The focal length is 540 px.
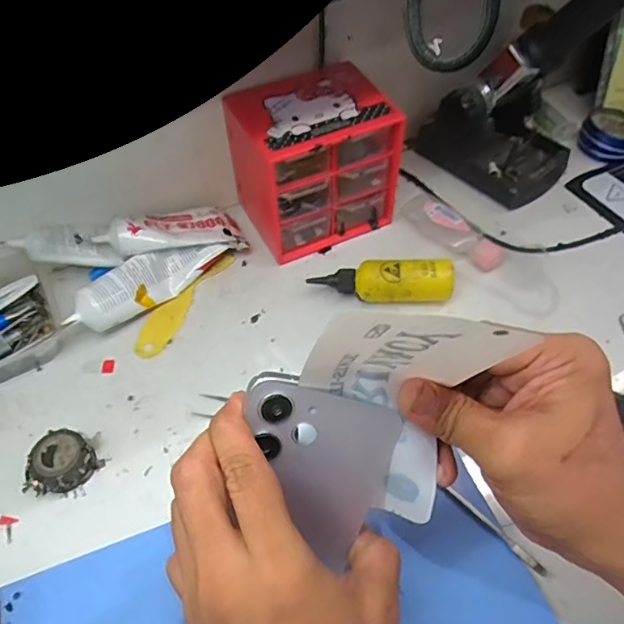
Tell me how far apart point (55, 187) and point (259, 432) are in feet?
1.294

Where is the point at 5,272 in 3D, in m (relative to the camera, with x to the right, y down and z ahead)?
(-0.280, -0.036, 0.491)

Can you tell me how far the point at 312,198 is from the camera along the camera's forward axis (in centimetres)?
47.7

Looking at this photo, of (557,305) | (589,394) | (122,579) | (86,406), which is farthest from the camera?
(557,305)

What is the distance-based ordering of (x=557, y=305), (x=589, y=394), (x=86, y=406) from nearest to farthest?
(x=589, y=394) < (x=86, y=406) < (x=557, y=305)

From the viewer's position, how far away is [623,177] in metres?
0.545

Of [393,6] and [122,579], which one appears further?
[393,6]

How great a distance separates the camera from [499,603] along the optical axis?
12.83 inches

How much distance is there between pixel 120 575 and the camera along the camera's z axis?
34.4 centimetres

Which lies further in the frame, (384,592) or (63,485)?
(63,485)

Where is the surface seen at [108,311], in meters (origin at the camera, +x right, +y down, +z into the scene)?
(-0.163, 0.000, 0.433)

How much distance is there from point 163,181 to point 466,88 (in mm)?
306

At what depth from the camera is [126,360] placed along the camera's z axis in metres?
0.442

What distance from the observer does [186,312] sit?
0.474 meters

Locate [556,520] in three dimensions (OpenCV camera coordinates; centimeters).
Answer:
(10.1, 8.6, 22.2)

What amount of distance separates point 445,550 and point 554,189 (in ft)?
1.283

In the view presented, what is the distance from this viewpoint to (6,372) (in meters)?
0.430

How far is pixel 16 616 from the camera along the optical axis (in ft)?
1.076

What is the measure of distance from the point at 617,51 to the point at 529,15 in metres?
0.109

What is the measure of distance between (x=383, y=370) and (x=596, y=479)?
0.098 m

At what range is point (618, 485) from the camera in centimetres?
22.2

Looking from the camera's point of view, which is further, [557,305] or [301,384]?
[557,305]

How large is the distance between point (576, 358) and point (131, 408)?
1.045 feet
